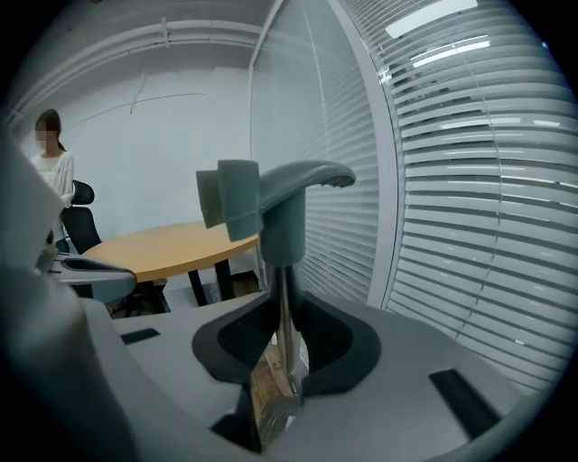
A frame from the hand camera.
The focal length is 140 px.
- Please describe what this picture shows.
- The picture shows a wide-angle view of a room in which a grey-green object is held upright in a gripper, with a rounded wooden table, a dark chair, a person and window blinds beyond it.
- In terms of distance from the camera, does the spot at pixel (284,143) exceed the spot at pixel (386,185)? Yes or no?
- yes
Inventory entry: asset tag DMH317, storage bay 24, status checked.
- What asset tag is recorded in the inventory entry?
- DMH317
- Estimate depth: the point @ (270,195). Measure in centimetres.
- 5.9 cm
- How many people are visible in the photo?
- There is one person visible in the photo.
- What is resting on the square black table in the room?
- The table is rounded and light wood-coloured.
